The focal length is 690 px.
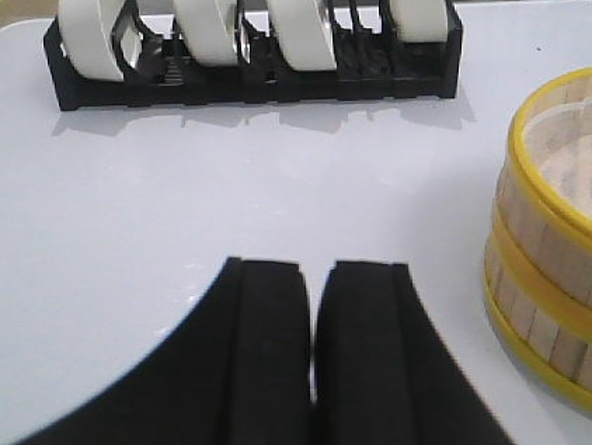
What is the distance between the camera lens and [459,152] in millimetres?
623

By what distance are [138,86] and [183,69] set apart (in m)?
0.049

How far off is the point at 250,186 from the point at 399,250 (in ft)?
0.478

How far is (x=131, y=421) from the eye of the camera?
0.253 ft

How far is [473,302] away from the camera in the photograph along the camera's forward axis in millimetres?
489

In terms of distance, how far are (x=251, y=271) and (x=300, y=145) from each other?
0.536m

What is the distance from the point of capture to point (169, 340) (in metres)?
0.094

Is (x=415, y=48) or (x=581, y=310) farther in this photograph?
(x=415, y=48)

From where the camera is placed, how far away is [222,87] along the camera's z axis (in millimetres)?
685

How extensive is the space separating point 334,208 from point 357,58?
0.215m

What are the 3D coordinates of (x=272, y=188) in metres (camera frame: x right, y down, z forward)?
(-0.020, -0.029, 0.592)

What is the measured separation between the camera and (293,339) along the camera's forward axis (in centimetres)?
9.7

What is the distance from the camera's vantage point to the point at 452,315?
481mm

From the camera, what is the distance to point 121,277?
0.520m

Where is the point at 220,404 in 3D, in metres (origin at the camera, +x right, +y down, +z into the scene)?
(-0.009, 0.021, 0.082)

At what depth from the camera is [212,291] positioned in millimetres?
106

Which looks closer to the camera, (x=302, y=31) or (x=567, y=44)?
(x=302, y=31)

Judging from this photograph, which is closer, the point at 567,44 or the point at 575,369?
the point at 575,369

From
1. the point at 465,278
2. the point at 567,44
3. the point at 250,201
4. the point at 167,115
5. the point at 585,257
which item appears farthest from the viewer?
the point at 567,44

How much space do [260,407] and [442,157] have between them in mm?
557

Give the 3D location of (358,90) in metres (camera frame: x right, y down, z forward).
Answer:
(0.063, -0.133, 0.686)

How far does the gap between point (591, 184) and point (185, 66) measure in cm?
42.3

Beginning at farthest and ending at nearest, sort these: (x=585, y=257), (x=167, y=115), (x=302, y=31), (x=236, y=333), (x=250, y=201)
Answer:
(x=167, y=115) → (x=302, y=31) → (x=250, y=201) → (x=585, y=257) → (x=236, y=333)
